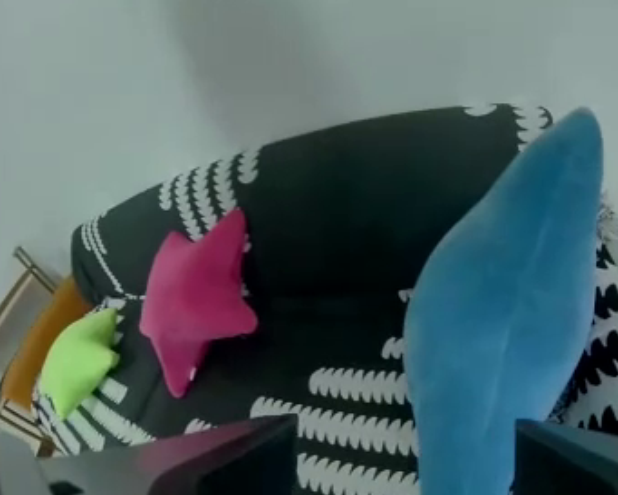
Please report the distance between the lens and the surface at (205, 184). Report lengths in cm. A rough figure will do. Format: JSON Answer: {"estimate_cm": 58}
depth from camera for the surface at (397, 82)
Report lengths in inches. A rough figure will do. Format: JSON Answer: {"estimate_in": 15}
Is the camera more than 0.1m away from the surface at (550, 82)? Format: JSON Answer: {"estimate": true}
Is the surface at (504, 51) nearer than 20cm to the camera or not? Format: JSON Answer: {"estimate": false}
